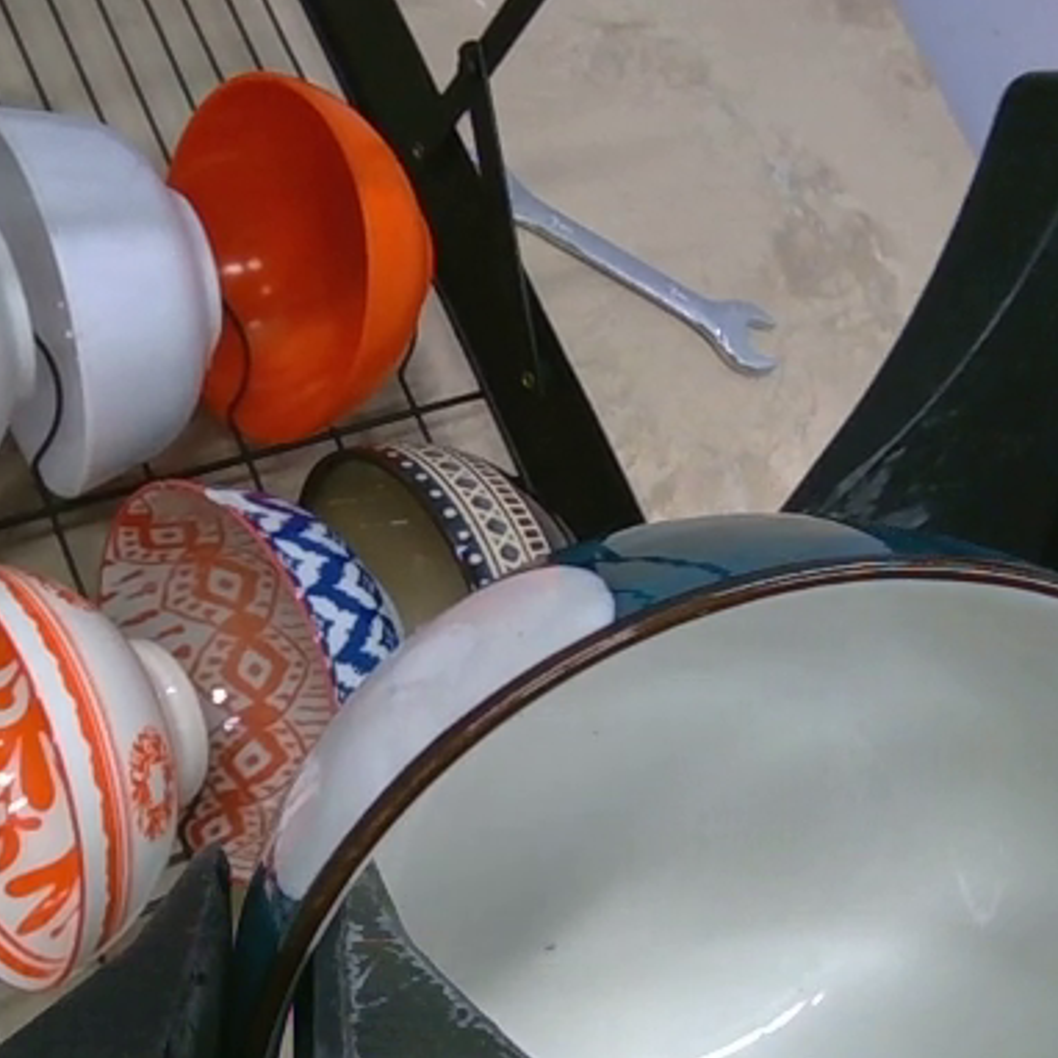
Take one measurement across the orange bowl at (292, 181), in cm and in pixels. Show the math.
Real size ~ 10.1 cm
Edges: (279, 77), (332, 419)
Size in the image = sqrt((332 - 279)**2 + (419 - 77)**2) = 346 px
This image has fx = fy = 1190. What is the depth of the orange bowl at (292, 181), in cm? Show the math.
Depth = focal length * real size / size in the image = 1190 * 10.1 / 346 = 34.7 cm
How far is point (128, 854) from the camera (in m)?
0.275
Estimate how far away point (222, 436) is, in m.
0.413
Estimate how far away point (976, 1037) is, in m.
0.139
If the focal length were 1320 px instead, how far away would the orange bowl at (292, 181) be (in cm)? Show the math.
Depth = focal length * real size / size in the image = 1320 * 10.1 / 346 = 38.5 cm
